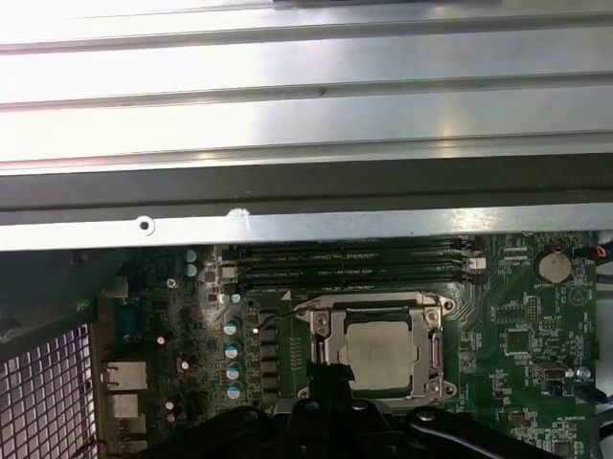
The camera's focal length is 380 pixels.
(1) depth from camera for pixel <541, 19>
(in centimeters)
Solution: 25.8
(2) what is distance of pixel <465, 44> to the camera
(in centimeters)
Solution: 26.1
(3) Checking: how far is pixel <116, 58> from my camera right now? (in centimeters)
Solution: 25.5
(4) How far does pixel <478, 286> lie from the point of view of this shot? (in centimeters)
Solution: 24.4
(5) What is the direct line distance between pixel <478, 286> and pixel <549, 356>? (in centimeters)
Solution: 6.7
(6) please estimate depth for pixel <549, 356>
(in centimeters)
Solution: 24.7
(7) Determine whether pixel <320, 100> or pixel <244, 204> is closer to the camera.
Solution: pixel <244, 204>
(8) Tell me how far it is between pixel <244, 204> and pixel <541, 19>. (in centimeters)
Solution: 28.1
